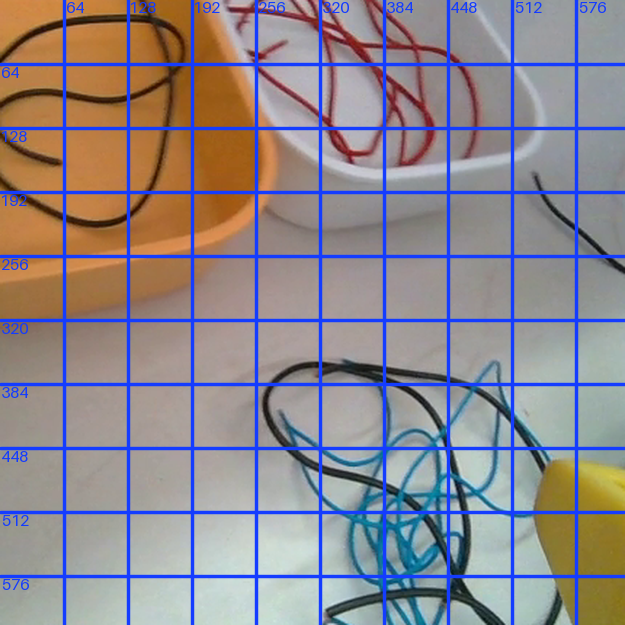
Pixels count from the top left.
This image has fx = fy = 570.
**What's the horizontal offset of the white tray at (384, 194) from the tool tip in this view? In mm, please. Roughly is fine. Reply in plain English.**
I'd say 64 millimeters right.

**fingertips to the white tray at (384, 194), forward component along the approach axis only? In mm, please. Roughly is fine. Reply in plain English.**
About 186 millimeters.

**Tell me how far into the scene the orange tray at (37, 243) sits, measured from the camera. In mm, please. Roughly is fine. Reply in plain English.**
It's roughly 258 millimeters from the lens.

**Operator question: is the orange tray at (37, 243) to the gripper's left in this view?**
yes

